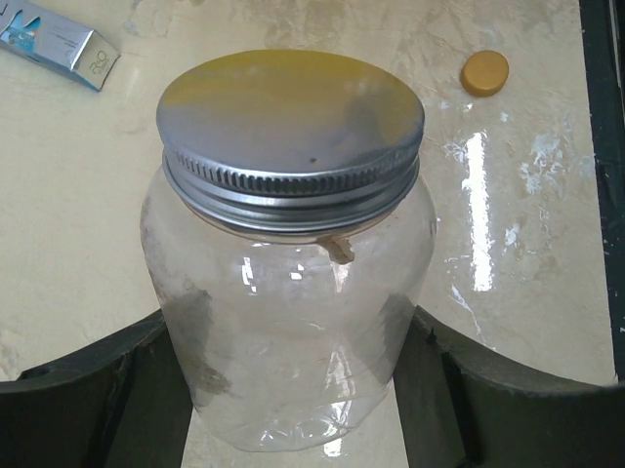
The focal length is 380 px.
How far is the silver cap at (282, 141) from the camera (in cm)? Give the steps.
Physical size ≈ 4.6 cm
Edges: (163, 141), (420, 141)
Size in the image = 420 − 163 = 257 px
Distance from the camera = focal length × physical size / size in the image = 380 × 4.6 / 257 = 6.8 cm
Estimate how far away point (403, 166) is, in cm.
6.8
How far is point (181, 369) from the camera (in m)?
0.114
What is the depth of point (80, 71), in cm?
38.4
